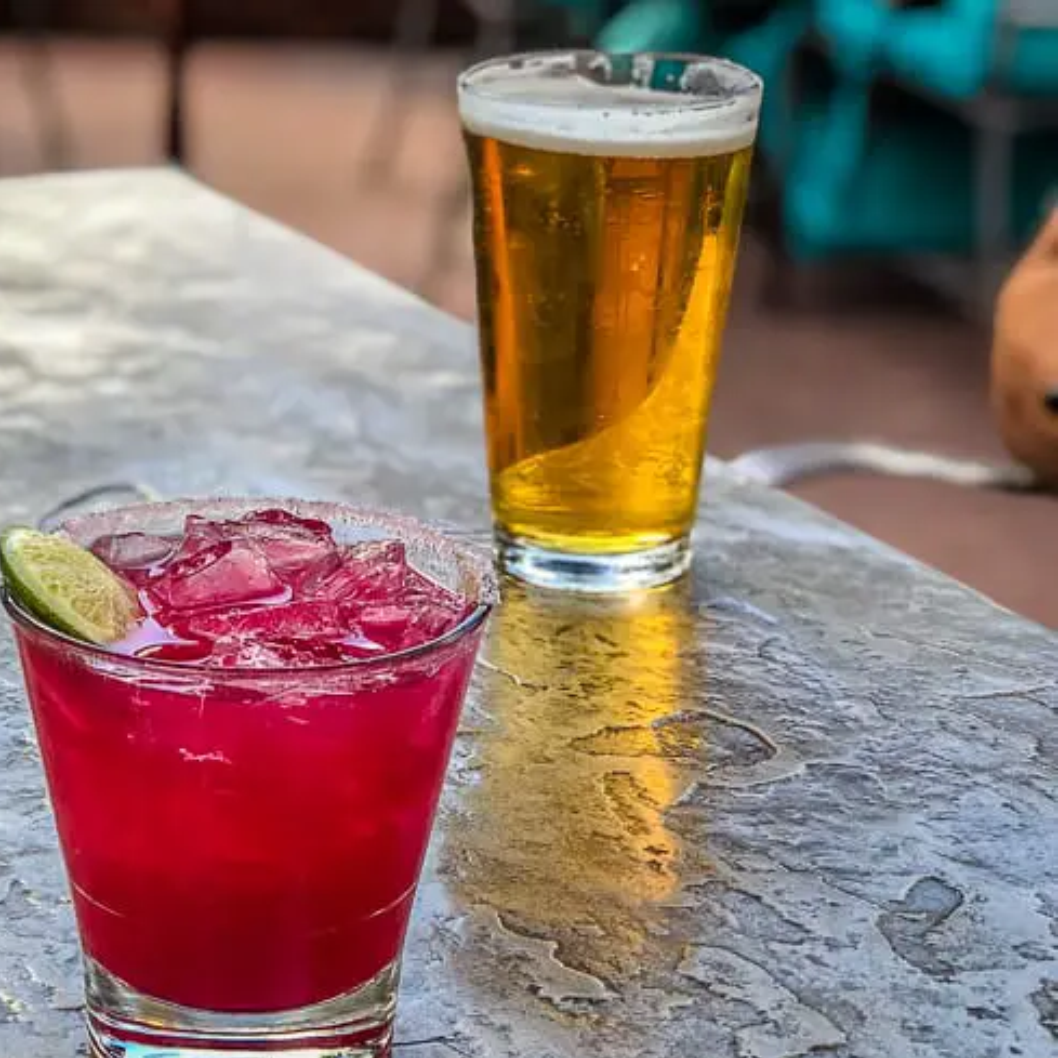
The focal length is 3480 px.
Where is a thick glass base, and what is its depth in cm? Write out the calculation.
Location: (241, 1046)
Edge pixels: (89, 1043), (386, 1048)
Size in the image = √((386 - 89)² + (1048 - 1043)²) = 297 px
Physical size ≈ 5.9 cm
Depth = focal length × physical size / size in the image = 3480 × 5.9 / 297 = 69.1 cm
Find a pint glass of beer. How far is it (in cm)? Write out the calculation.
Location: (602, 297)
Edge pixels: (589, 587), (615, 55)
Size in the image = √((615 - 589)² + (587 - 55)²) = 533 px
Physical size ≈ 14.7 cm
Depth = focal length × physical size / size in the image = 3480 × 14.7 / 533 = 96.0 cm
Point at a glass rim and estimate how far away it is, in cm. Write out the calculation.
Location: (280, 669)
Edge pixels: (11, 617), (496, 600)
Size in the image = √((496 - 11)² + (617 - 600)²) = 485 px
Physical size ≈ 9.6 cm
Depth = focal length × physical size / size in the image = 3480 × 9.6 / 485 = 68.9 cm
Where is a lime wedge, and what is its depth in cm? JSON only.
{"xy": [65, 585], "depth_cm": 69.0}
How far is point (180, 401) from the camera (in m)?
1.155
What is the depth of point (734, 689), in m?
0.898
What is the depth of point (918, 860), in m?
0.798
